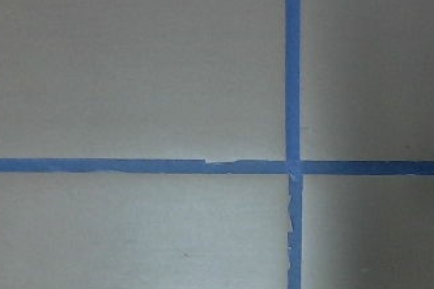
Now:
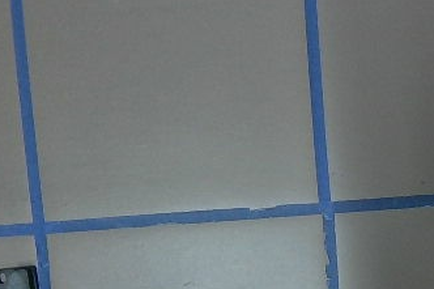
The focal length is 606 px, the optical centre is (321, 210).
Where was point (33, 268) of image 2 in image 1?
out of view
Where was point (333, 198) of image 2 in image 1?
[303, 156]
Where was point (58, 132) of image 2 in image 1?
out of view
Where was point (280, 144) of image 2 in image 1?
[245, 87]
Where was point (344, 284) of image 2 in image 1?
[307, 255]
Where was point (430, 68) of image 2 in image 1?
[429, 11]
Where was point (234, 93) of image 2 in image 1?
[194, 22]
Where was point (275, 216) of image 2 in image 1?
[233, 171]
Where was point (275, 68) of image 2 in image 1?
out of view
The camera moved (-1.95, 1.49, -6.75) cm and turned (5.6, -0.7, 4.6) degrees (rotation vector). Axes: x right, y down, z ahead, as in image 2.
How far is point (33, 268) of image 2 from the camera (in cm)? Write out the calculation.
Match in image 1: out of view, so can't triangulate
Depth by eye: about 50.5 cm
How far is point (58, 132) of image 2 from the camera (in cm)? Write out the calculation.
Match in image 1: out of view, so can't triangulate
Depth by eye: about 50.0 cm
